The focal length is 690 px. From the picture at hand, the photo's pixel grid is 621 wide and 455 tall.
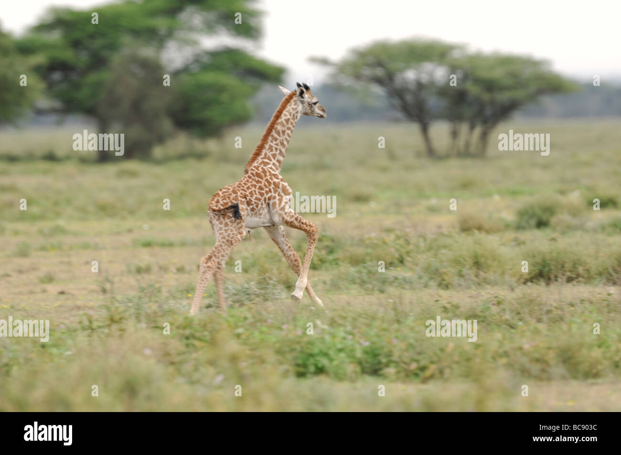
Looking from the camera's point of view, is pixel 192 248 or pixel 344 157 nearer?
pixel 192 248

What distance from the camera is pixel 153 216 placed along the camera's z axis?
1484cm

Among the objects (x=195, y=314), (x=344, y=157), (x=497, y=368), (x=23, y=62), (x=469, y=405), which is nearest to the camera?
(x=469, y=405)

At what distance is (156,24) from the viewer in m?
31.1

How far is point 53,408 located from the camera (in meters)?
4.41

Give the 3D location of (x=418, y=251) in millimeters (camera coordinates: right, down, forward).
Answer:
(1430, 324, 9227)

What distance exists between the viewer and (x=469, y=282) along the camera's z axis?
7598 millimetres

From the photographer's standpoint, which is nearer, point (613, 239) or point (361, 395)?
point (361, 395)

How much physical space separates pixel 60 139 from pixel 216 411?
6320 centimetres

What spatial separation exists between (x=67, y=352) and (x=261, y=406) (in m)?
2.01

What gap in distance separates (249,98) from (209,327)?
27359mm

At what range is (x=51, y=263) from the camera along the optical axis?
1036 cm

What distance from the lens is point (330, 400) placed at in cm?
449

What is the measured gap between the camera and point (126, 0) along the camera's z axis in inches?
1299

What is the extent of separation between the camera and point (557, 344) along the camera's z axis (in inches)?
214

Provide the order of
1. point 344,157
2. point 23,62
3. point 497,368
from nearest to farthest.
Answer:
point 497,368
point 23,62
point 344,157

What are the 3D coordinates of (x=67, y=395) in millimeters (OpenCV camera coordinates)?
(-1548, 1066, 4418)

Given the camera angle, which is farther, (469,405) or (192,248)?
(192,248)

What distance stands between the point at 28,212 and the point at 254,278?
28.1 feet

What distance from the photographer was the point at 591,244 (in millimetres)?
9203

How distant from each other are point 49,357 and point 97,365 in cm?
97

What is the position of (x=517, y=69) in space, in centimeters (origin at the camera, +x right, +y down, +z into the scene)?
(926, -705, 3108)

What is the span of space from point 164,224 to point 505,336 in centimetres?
937
